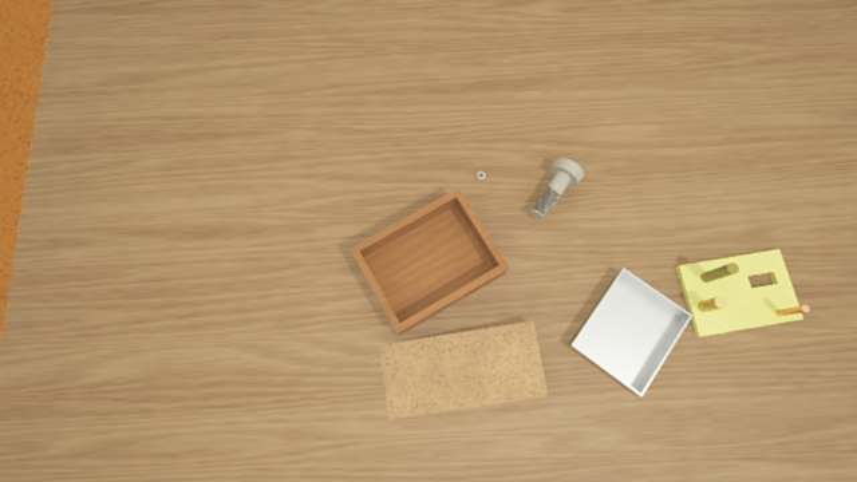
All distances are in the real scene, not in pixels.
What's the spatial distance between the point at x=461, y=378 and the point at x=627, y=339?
0.199 m

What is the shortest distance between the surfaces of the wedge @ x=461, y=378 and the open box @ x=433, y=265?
0.007 m

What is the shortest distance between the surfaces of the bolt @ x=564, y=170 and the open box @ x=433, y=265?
0.064 m

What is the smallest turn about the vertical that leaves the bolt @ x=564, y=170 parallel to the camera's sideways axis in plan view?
54 degrees

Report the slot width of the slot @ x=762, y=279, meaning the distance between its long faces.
0.015 m

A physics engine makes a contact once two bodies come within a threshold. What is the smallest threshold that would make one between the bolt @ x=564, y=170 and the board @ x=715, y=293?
0.152 m

